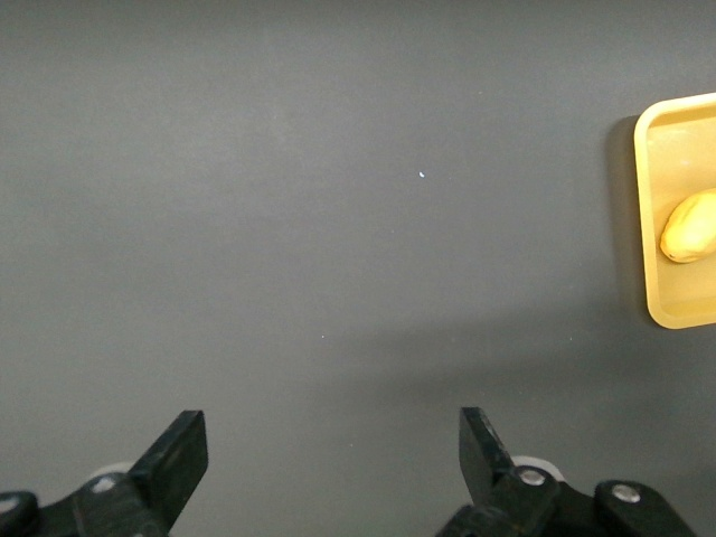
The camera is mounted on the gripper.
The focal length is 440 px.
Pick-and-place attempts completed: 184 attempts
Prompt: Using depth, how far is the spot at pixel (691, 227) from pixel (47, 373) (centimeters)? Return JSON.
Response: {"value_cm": 77.4}

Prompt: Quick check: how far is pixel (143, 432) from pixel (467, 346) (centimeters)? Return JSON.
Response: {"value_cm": 41.6}

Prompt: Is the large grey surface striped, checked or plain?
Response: Plain

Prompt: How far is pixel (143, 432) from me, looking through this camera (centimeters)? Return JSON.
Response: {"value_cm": 53.6}

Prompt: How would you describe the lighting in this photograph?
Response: The lighting is dim and soft, with diffuse shadows on the surface.

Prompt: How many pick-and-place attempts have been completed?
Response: 184 attempts

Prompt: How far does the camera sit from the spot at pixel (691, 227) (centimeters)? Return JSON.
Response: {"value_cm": 48.2}

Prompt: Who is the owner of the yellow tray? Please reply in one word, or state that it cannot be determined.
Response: Unknown

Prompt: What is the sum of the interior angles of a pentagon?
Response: 540 degrees

